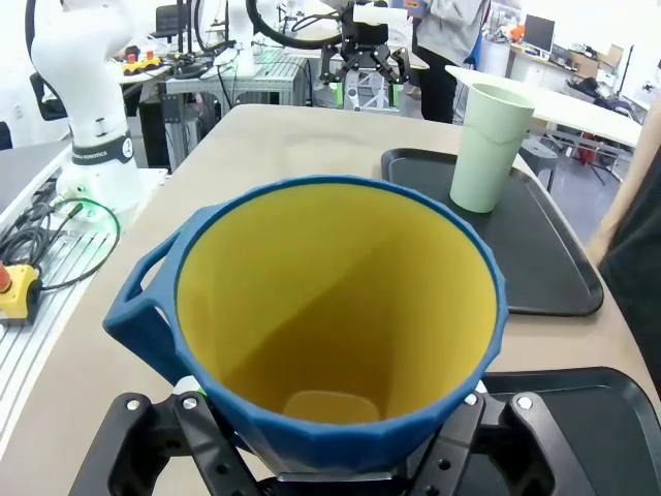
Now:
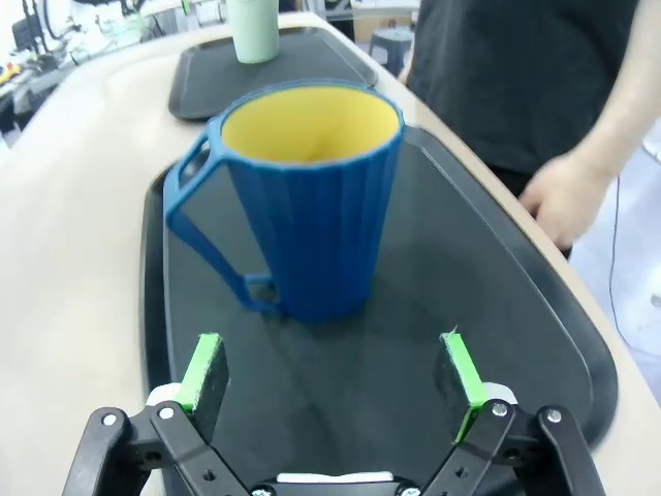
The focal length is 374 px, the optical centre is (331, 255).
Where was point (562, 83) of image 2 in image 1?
out of view
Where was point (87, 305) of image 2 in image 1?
out of view
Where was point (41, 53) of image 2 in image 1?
[184, 52]
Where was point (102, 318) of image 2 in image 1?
out of view
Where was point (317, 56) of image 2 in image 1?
[534, 224]
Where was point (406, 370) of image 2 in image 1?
out of view
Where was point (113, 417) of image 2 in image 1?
on the gripper
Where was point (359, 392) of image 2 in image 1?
out of view
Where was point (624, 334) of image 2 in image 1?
out of view
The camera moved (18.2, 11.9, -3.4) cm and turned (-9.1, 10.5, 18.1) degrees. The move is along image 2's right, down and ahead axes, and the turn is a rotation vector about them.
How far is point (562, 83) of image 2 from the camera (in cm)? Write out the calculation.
Same point in image 1: out of view, so can't triangulate
Depth by eye ~ 29.9 cm
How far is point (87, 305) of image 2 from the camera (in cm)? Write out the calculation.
Same point in image 1: out of view, so can't triangulate
Depth by eye ~ 23.5 cm
